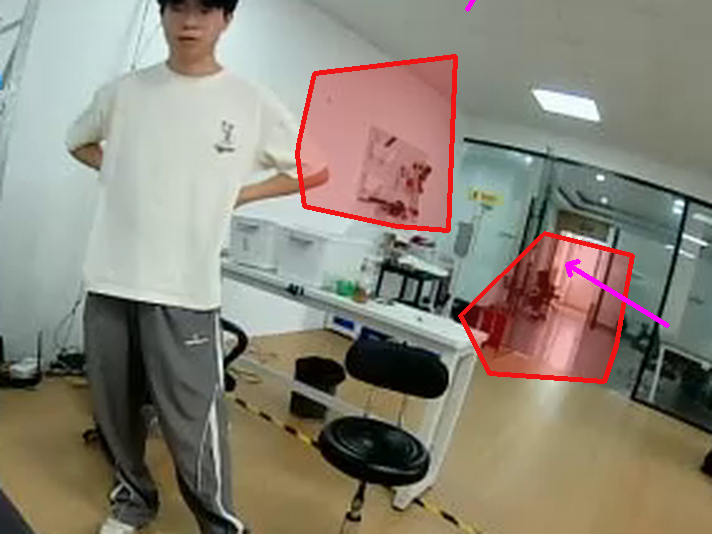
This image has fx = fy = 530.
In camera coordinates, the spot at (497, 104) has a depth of 548 cm.
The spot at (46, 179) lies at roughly 231 cm from the camera.
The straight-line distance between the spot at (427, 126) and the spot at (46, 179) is 408 cm.
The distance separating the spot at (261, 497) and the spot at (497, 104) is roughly 490 cm.
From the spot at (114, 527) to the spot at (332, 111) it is 358 cm.
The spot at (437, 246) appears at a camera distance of 606 cm.
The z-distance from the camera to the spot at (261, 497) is 188 cm.
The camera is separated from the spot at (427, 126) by 553 cm.
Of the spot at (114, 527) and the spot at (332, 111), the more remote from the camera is the spot at (332, 111).
